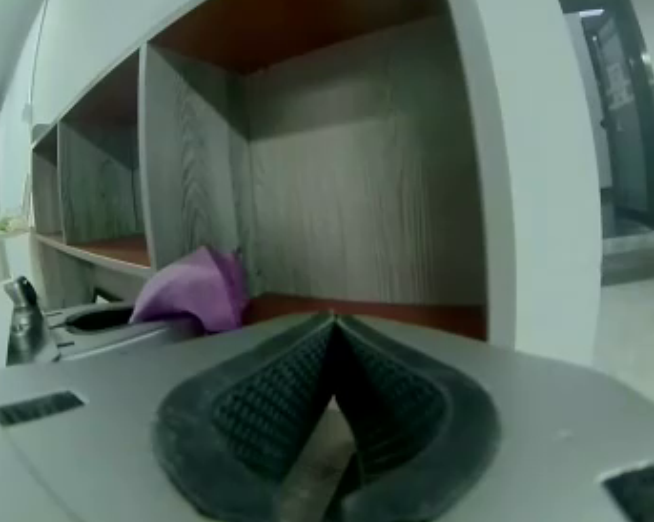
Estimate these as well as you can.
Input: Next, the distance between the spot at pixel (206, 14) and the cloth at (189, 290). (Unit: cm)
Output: 21.1 centimeters
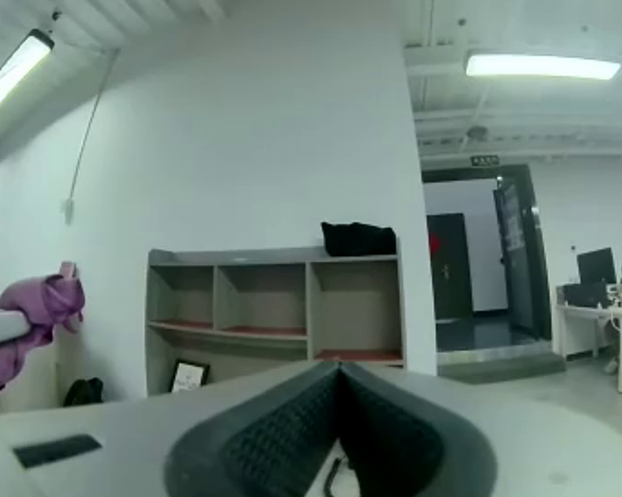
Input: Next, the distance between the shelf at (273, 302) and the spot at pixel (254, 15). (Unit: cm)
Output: 151.2 centimeters
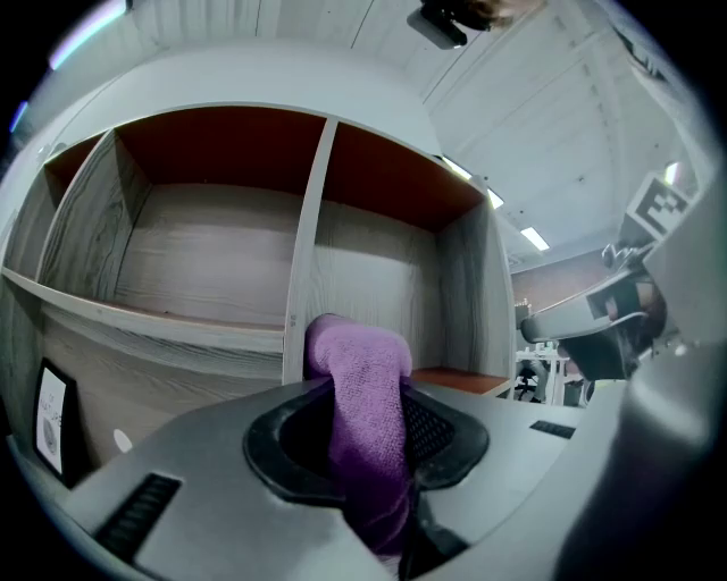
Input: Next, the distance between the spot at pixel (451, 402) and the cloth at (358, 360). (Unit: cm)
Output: 5.2 centimeters
